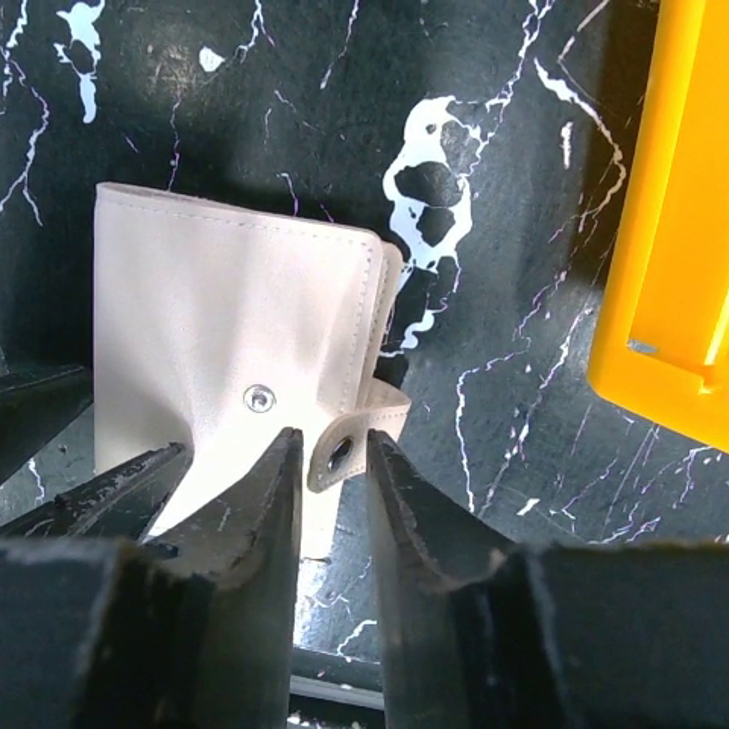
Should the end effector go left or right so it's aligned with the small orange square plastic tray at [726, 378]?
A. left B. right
B. right
